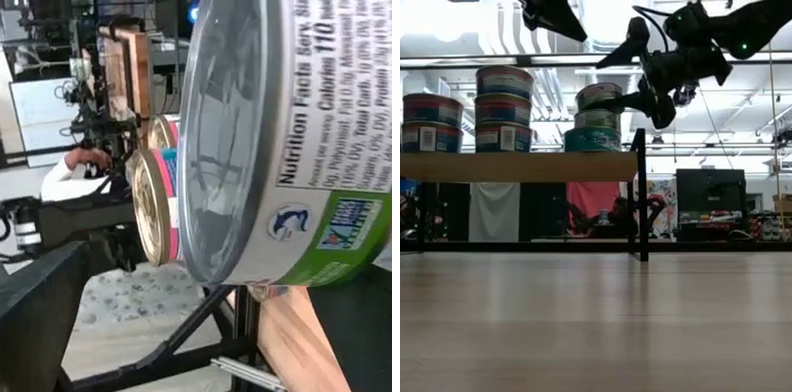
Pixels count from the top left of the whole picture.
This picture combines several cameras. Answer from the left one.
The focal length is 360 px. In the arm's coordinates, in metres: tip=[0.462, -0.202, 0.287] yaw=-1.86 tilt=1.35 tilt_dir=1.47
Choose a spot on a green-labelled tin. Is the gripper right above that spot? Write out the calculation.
Green-labelled tin: at (336, 145)
Going straight down, the gripper lands at: (202, 258)
Offset right in the image ≈ 0.028 m
Offset up in the image ≈ 0.047 m
Image right, in the arm's axes = (cos(yaw), sin(yaw)) = (cos(-1.86), sin(-1.86)) = (-0.285, -0.958)
Image up, in the arm's axes = (-sin(yaw), cos(yaw)) = (0.958, -0.285)
Move = offset right × image right + offset up × image up = 0.028 × (-0.285, -0.958) + 0.047 × (0.958, -0.285) = (0.037, -0.040) m
Target = tip + move = (0.462, -0.202) + (0.037, -0.040) = (0.499, -0.242) m
Length of the move = √(0.037² + (-0.040)²) = 0.054 m
Lined up (within 0.02 m)? 0.054 ≥ 0.02, so no
